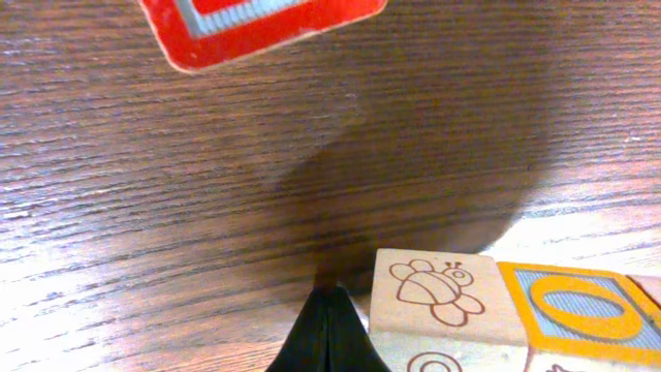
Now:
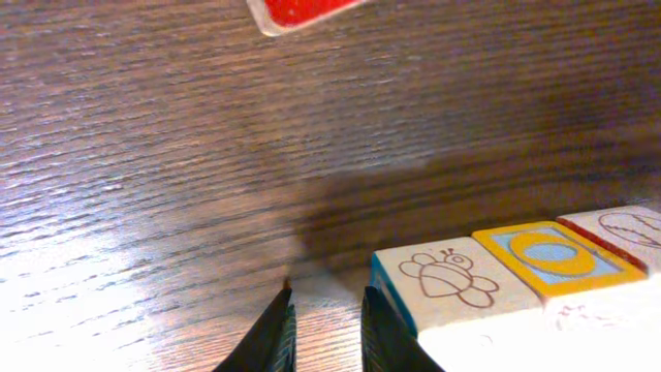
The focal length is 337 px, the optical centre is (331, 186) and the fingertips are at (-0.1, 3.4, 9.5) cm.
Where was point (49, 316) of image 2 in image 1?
out of view
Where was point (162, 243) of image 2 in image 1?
[77, 275]
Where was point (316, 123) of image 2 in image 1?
[249, 155]
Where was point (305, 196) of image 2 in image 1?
[235, 229]
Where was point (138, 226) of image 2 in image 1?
[48, 257]
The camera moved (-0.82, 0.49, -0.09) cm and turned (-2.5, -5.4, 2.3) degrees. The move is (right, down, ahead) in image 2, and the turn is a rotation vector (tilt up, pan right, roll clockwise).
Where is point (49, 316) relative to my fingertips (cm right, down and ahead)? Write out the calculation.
Match in image 1: out of view, so can't triangulate
Estimated depth ≈ 8.4 cm
Right of the camera = (x − centre x) × depth / focal length = (49 − 331) × 8.4 / 337 = -7.0 cm
Down from the camera = (y − centre y) × depth / focal length = (316 − 186) × 8.4 / 337 = 3.2 cm
Offset = (right, down, depth) − fingertips = (-7.0, 3.2, 8.4) − (-0.1, 3.4, 9.5) = (-6.9, -0.2, -1.1) cm
If I closed now, would that point be between the fingertips? no
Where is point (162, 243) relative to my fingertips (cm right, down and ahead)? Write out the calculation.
Match in image 1: (77, 275)
Lens distortion: small
Without the rotation = (77, 275) rotated by (2.5, 5.4, -2.3) degrees = (129, 263)
Disparity in x = 129 − 162 = -33 px
Pixels from centre = 129 − 331 = -202 px
Depth = (focal length × move right − pixels from centre × move ahead) / disparity = (337 × (-0.82) − (-202) × (-0.09)) / (-33) = (-276.34 − 18.18) / (-33) = -294.52 / (-33) = 8.9 cm
Right of the camera = (x − centre x) × depth / focal length = (162 − 331) × 8.9 / 337 = -4.5 cm
Down from the camera = (y − centre y) × depth / focal length = (243 − 186) × 8.9 / 337 = 1.5 cm
Offset = (right, down, depth) − fingertips = (-4.5, 1.5, 8.9) − (-0.1, 3.4, 9.5) = (-4.4, -1.9, -0.6) cm
If I closed now, would that point be between the fingertips? no
